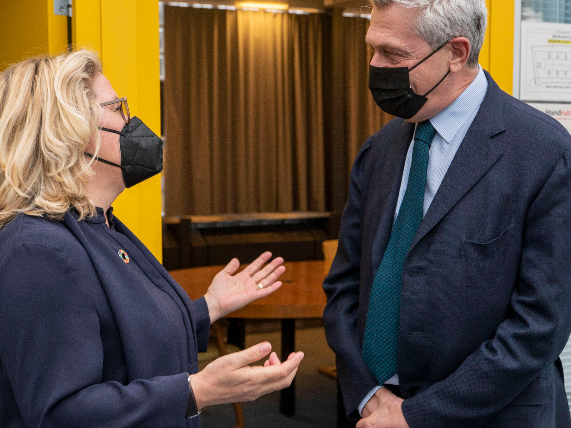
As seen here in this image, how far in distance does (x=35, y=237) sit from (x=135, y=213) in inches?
27.8

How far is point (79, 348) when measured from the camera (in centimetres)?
119

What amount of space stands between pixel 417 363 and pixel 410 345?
0.04 metres

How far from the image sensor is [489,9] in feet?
7.15

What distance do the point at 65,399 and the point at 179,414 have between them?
0.18 metres

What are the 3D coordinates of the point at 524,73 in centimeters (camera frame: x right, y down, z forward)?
(74, -43, 223)

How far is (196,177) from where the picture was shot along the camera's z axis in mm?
7916

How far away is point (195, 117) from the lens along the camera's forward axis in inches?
310

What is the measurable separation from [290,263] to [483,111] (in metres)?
3.91

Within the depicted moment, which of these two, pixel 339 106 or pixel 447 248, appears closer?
pixel 447 248

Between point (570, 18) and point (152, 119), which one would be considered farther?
point (570, 18)

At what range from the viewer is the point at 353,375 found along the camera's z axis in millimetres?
1600

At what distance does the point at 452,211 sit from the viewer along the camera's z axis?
59.0 inches

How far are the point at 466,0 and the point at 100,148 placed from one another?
0.80 m

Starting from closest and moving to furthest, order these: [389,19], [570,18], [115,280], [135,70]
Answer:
[115,280] → [389,19] → [135,70] → [570,18]

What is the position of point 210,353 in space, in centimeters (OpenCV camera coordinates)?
(-49, 93, 493)

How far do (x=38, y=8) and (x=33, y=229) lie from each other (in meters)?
0.81

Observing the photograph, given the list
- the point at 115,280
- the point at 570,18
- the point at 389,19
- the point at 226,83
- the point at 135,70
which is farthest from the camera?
the point at 226,83

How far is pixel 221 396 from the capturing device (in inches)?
49.9

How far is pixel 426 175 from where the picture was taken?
5.22 ft

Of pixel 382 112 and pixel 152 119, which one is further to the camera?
pixel 382 112

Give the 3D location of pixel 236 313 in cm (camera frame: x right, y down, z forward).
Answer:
(-24, 50, 371)

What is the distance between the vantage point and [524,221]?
147 centimetres
